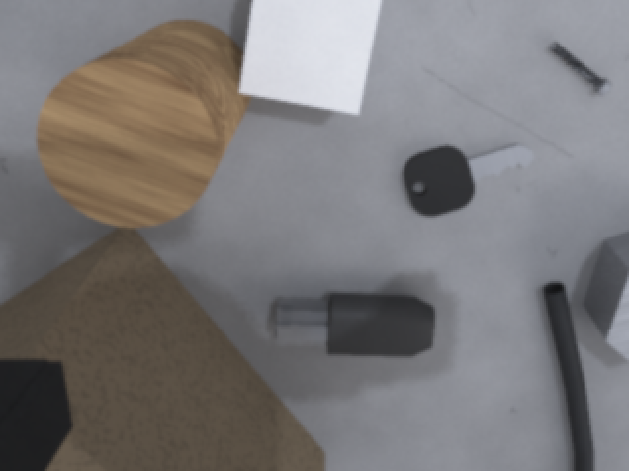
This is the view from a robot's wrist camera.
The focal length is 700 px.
**Question:** Camera-wise, the cube at (309,38) or the plug at (357,325), which is closer?
**Answer:** the cube

**Question:** Please tell me the depth of the key at (455,175) as seen from the camera. Write numbers in words.
**Answer:** nineteen centimetres

**Question:** I need to know: is the cylinder at (145,123) over 19 centimetres from the camera? Yes or no?
**Answer:** no

**Question:** Which object, the spot at (78,228) or the box at (145,462), has more distance to the camera?
**Answer:** the spot at (78,228)

